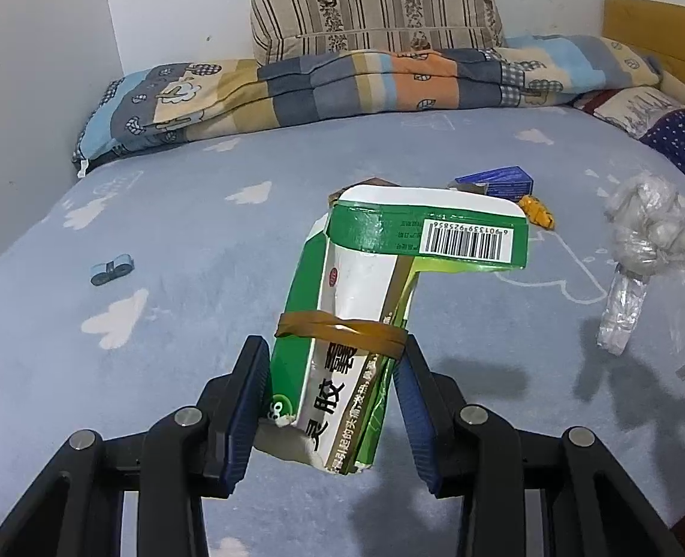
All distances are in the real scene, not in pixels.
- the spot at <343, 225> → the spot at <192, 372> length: 245 mm
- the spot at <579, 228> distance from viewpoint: 408 mm
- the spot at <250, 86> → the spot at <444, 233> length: 878 mm
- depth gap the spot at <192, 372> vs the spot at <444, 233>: 187 mm
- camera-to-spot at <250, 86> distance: 814 mm
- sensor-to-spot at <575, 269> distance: 350 mm
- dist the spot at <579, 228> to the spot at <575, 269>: 95 mm
